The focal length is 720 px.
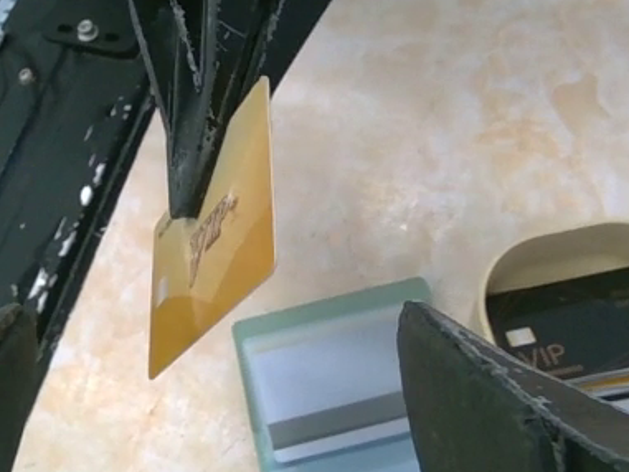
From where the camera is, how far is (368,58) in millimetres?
444

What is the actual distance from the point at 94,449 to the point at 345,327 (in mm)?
144

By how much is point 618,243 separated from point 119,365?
10.15 inches

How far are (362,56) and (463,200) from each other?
0.113 metres

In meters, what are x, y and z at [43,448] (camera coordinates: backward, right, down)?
(-0.361, -0.142, 0.111)

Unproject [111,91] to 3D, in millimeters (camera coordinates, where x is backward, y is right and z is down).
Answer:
(-446, -131, -93)

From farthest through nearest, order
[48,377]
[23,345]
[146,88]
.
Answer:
[146,88] → [48,377] → [23,345]

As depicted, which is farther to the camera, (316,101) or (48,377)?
(316,101)

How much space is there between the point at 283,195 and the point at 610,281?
17.3 centimetres

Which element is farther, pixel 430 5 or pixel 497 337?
pixel 430 5

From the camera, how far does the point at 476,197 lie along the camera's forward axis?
403mm

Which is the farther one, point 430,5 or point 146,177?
point 430,5

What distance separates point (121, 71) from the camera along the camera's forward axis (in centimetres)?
45.1

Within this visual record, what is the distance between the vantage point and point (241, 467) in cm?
35.3

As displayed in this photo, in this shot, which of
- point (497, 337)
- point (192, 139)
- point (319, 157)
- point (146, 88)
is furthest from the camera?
point (146, 88)

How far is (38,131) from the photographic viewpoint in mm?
435

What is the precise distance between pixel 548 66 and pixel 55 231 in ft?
1.004

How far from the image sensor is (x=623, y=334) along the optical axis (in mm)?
337

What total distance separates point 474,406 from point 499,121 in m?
0.340

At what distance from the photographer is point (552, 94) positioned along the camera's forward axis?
425 mm

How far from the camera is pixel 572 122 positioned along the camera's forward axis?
1.369 ft

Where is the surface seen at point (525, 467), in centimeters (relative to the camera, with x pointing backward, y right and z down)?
(-8.4, 2.4, 2.6)

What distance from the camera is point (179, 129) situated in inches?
8.00
